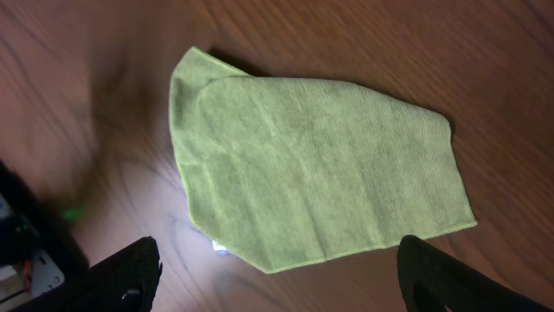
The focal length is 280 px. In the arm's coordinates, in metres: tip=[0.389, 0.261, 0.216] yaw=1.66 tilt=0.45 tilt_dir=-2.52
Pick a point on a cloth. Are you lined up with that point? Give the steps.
Cloth: pixel (316, 163)
Spot straight below the gripper: (323, 179)
Error right in the image ≈ -0.008 m
Error up in the image ≈ 0.017 m
Image right, in the arm's axes = (cos(yaw), sin(yaw)) = (cos(1.66), sin(1.66)) = (-0.089, 0.996)
Image up, in the arm's axes = (-sin(yaw), cos(yaw)) = (-0.996, -0.089)
Move = error right × image right + error up × image up = -0.008 × (-0.089, 0.996) + 0.017 × (-0.996, -0.089) = (-0.016, -0.009) m
New position = tip + move = (0.389, 0.261) + (-0.016, -0.009) = (0.373, 0.252) m
Length of the move = √((-0.016)² + (-0.009)²) = 0.018 m
Lined up (within 0.02 m)? 0.018 < 0.02, so yes
